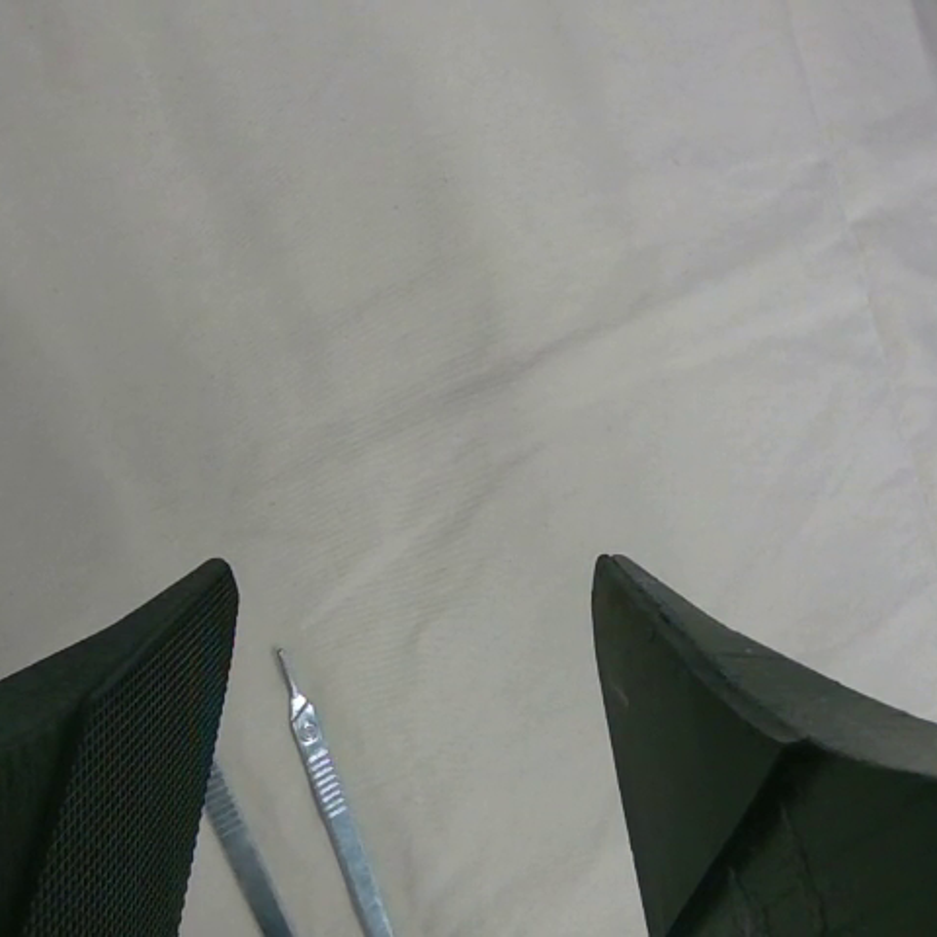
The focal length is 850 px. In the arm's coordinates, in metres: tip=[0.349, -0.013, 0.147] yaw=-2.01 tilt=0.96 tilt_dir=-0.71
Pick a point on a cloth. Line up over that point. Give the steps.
Cloth: pixel (397, 301)
Spot straight below the gripper: (268, 541)
Offset right in the picture ~ 0.042 m
Offset up in the picture ~ 0.079 m
Picture right, in the arm's axes = (cos(yaw), sin(yaw)) = (cos(-2.01), sin(-2.01)) = (-0.425, -0.905)
Picture up, in the arm's axes = (-sin(yaw), cos(yaw)) = (0.905, -0.425)
Move = offset right * picture right + offset up * picture up = 0.042 * (-0.425, -0.905) + 0.079 * (0.905, -0.425) = (0.054, -0.072) m
Target = tip + move = (0.349, -0.013) + (0.054, -0.072) = (0.403, -0.085) m
Distance to move = sqrt(0.054**2 + (-0.072)**2) = 0.090 m
Lined up to begin with (within 0.02 m)? 0.090 >= 0.02, so no
